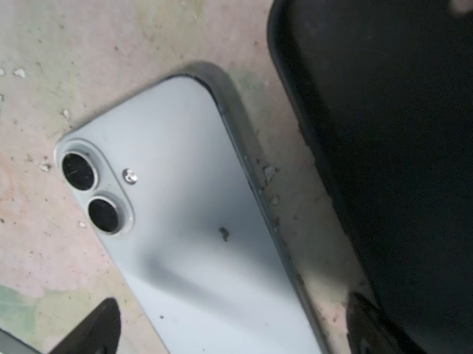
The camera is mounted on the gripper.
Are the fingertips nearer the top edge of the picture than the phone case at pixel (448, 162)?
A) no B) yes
A
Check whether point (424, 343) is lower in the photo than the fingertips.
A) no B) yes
B
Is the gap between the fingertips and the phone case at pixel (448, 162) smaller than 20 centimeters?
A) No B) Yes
B
